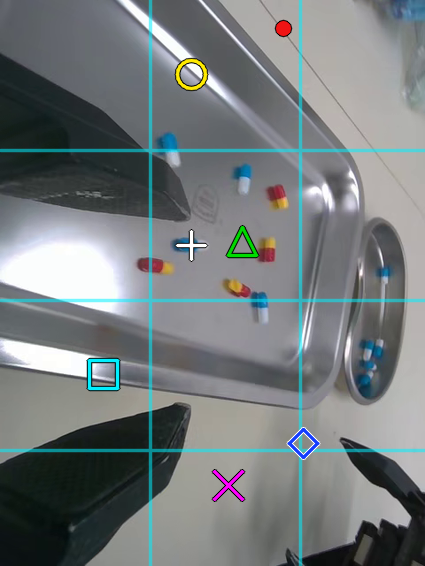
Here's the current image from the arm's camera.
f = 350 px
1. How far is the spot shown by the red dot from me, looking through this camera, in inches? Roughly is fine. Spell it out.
Eleven inches.
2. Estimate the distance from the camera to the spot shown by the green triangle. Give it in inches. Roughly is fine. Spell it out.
Nine inches.
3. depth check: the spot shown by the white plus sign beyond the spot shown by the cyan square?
Yes.
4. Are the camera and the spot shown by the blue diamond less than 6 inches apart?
No.
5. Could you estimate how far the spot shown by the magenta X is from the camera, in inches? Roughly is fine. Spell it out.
Nine inches.
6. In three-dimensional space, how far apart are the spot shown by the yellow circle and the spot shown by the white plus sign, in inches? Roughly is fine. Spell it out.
Four inches.
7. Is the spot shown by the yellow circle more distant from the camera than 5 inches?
Yes.
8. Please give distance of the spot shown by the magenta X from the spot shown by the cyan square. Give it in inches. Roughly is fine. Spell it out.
Five inches.
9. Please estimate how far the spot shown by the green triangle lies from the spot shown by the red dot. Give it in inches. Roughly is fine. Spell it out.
Seven inches.
